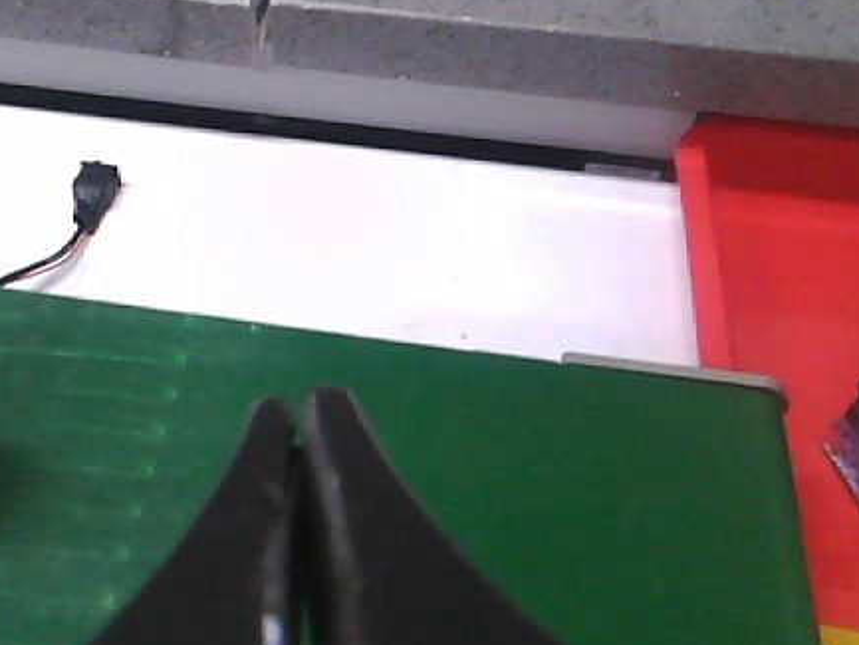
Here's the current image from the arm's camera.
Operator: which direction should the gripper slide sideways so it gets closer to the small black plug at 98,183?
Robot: left
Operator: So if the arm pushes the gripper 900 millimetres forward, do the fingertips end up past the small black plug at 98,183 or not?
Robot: yep
